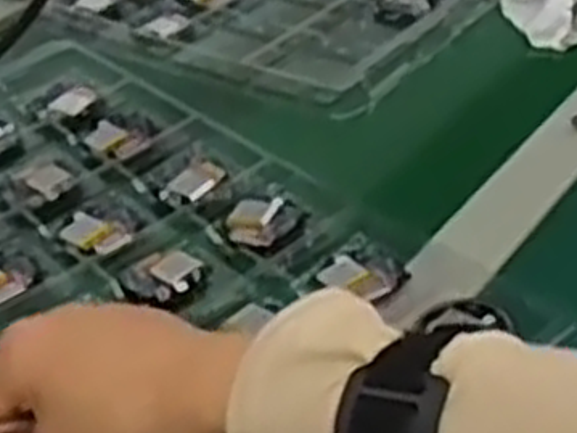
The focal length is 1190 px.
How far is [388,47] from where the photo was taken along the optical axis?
2.526ft

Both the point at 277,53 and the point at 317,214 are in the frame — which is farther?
the point at 277,53

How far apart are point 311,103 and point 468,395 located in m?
0.43

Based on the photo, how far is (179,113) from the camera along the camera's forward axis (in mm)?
714

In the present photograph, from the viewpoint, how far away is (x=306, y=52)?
0.79 m

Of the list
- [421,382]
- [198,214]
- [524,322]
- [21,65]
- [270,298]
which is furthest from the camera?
[21,65]

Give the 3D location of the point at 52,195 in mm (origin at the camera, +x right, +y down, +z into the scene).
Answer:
(-130, -12, 675)

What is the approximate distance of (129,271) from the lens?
1.980 feet

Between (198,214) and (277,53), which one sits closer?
(198,214)

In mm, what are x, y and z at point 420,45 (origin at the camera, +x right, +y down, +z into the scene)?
(86, -112, 775)

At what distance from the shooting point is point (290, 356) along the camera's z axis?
1.228 ft

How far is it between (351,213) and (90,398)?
233mm

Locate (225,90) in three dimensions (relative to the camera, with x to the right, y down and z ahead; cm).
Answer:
(-4.0, -8.0, 76.6)

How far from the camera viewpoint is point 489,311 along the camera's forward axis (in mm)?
537

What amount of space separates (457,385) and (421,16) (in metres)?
0.50

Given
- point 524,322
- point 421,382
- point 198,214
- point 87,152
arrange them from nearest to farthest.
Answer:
point 421,382, point 524,322, point 198,214, point 87,152

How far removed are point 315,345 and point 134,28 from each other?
0.52 metres

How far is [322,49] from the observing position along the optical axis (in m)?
0.79

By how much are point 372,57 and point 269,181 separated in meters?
0.15

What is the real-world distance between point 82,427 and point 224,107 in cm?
36.7

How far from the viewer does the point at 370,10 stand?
32.76 inches

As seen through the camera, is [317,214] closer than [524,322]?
No

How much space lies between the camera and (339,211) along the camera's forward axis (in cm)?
62.1
